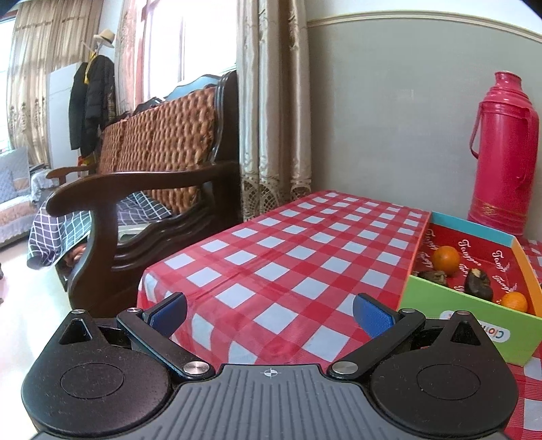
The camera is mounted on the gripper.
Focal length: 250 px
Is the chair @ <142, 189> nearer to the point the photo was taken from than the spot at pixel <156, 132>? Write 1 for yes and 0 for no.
1

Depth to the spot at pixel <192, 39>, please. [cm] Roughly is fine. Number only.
104

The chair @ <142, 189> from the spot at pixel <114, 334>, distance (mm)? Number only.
559

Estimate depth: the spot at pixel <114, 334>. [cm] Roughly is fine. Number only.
8

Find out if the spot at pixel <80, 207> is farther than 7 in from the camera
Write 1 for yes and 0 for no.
1

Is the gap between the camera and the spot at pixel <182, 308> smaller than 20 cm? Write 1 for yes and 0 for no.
1

